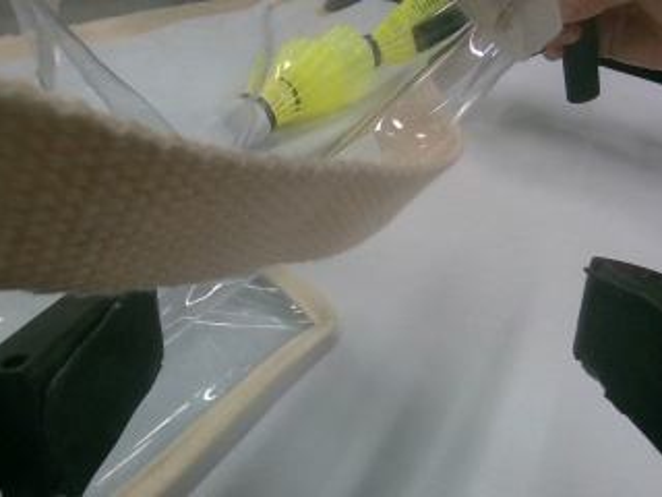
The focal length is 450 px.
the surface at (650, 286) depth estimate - 7.8 centimeters
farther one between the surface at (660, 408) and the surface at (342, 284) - the surface at (342, 284)
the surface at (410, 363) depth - 18.5 centimeters
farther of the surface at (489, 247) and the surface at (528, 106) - the surface at (528, 106)
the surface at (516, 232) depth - 26.3 centimeters
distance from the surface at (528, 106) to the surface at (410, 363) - 31.4 centimeters
